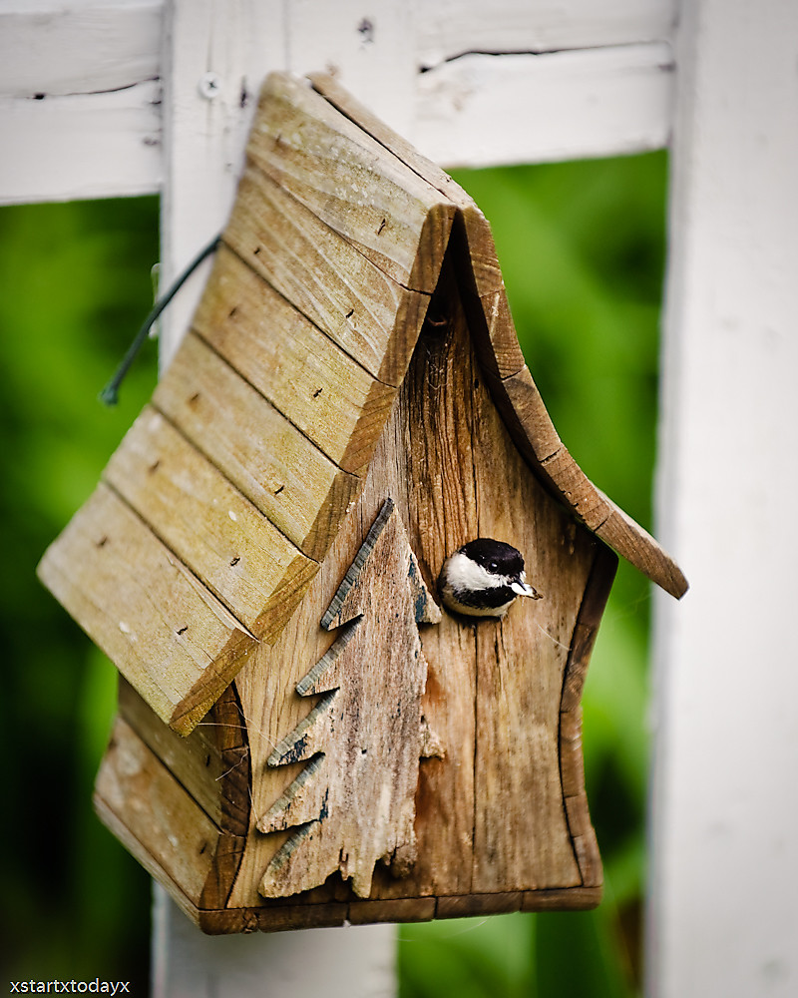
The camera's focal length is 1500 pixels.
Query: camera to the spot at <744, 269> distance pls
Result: Its depth is about 57.2 cm.
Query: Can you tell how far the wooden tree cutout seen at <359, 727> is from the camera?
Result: Depth: 44.8 cm.
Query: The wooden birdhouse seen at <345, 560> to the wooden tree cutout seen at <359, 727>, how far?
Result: roughly 5.0 cm
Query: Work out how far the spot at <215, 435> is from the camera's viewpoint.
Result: The depth is 47.2 cm.
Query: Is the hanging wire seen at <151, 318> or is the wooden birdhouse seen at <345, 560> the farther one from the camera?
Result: The hanging wire sits farther back.
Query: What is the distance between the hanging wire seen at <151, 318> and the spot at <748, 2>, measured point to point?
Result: 25.1 cm or so.
